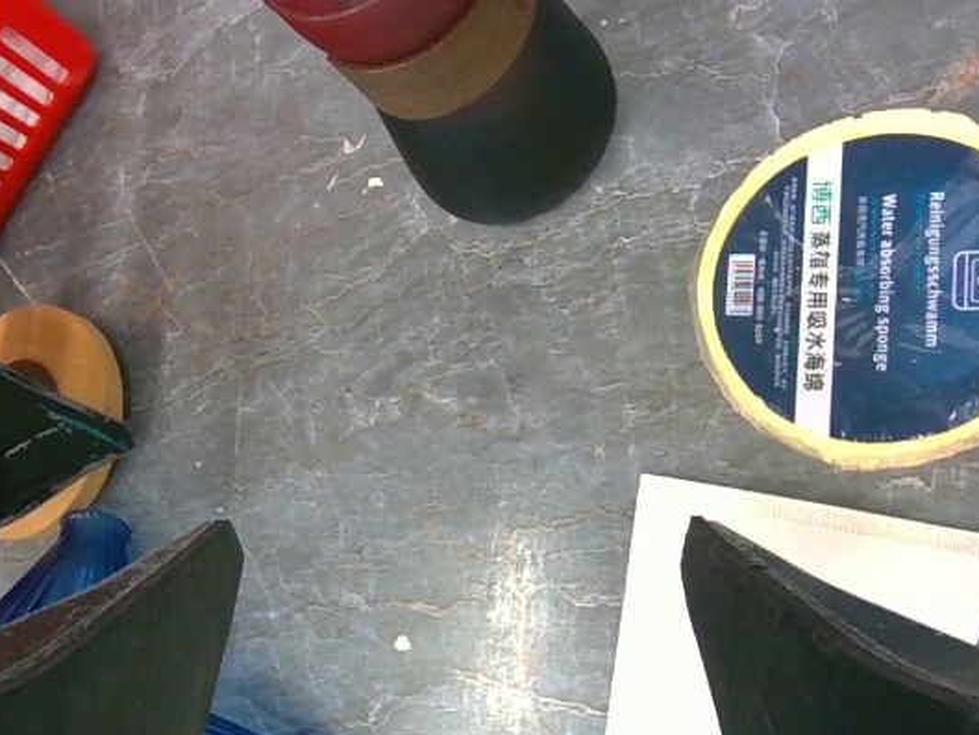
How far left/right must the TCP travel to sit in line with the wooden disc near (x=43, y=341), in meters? left: 0.210 meters
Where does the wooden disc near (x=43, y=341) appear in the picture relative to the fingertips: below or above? above
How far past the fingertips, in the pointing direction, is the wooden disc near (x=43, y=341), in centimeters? 21.4 centimeters
